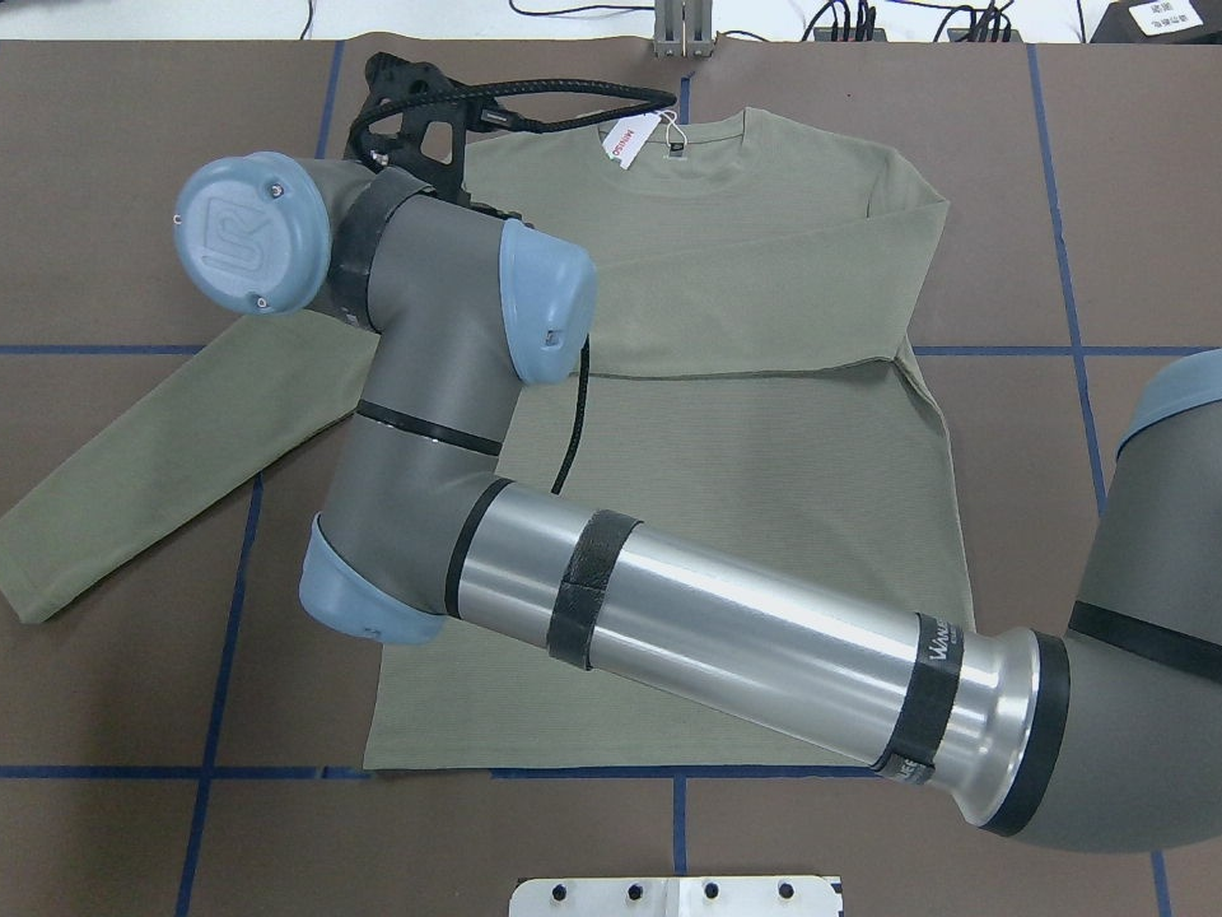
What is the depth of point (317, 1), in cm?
119.7
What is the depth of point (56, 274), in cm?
92.6
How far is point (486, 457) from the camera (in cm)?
45.1
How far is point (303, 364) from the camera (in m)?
0.887
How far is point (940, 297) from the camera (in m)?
0.927
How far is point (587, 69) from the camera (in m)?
1.023
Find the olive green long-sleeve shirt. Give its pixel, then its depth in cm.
(755, 367), 88.8 cm
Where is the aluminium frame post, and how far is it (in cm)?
(684, 28), 99.0 cm
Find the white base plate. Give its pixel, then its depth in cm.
(686, 894), 70.4 cm
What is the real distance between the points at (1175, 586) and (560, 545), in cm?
27.3
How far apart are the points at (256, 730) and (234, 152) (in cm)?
62.4
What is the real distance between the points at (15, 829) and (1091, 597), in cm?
85.0
